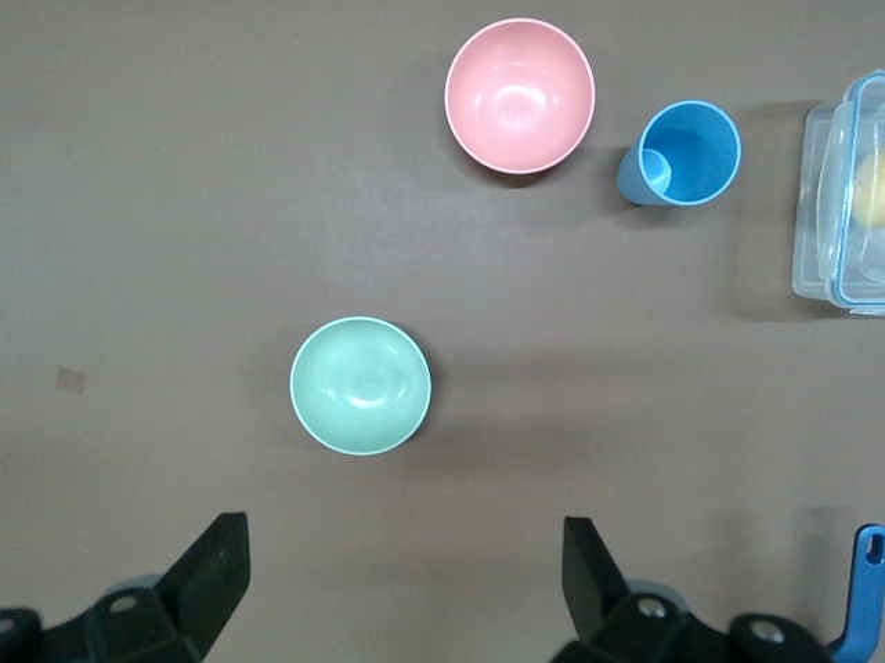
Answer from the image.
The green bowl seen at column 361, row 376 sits 22.0 inches from the camera.
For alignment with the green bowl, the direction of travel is left.
